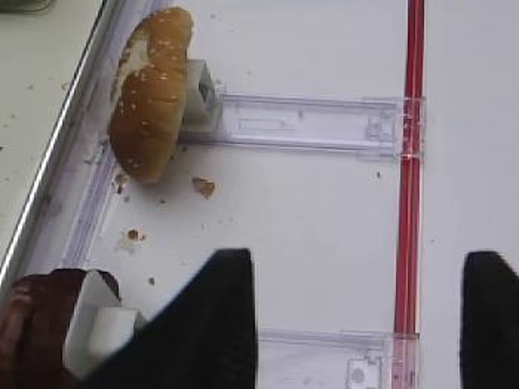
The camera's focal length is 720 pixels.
The meat patties at (37, 345) sideways from the fingers: how far, in cm? Use signs: + is right.
Answer: -12.3
find the forward offset of the meat patties at (37, 345) from the fingertips along the gripper's axis
Answer in cm.
Answer: 13.0
Should you shift left or right to be lined up with the torn-patch bun at (153, 94)?
Answer: left
What is the projected distance from the fingertips to the torn-patch bun at (153, 94) along the approach direction, in cm?
Answer: 21.4
